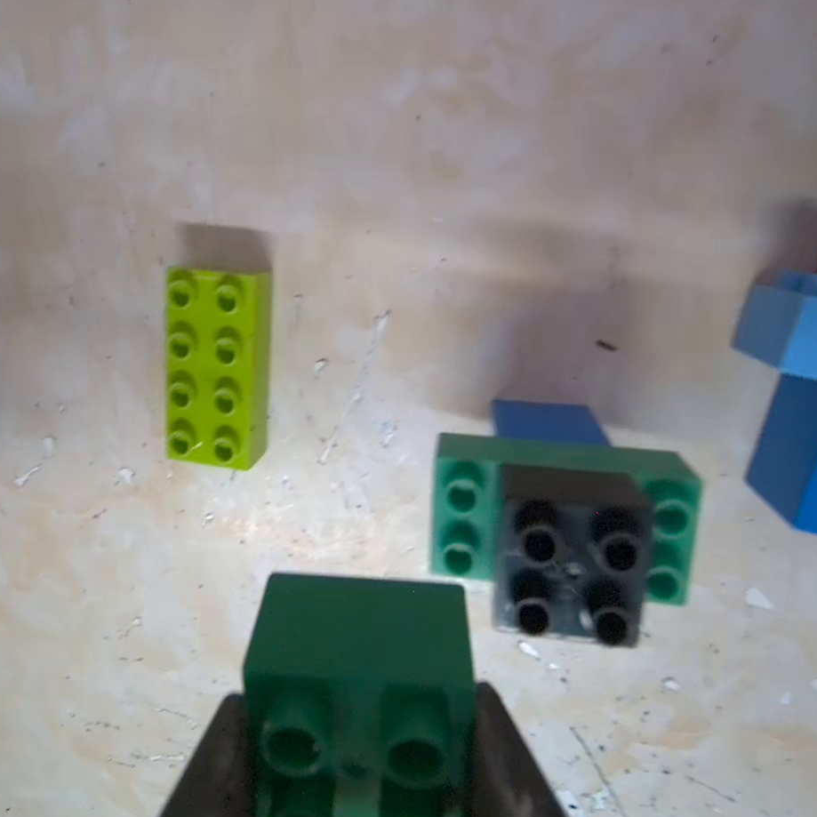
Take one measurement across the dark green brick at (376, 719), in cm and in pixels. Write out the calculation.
True span ≈ 3.0 cm
Edge pixels: (247, 710), (472, 727)
Span in the image = √((472 - 247)² + (727 - 710)²) = 226 px
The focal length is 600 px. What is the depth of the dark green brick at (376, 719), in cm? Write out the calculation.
Distance = focal length · true span / span in the image = 600 · 3.0 / 226 = 8.0 cm
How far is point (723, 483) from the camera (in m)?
0.20
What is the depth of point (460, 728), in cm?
8.0
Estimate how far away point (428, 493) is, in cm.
21.7
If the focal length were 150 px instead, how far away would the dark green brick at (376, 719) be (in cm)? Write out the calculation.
Distance = focal length · true span / span in the image = 150 · 3.0 / 226 = 2.0 cm
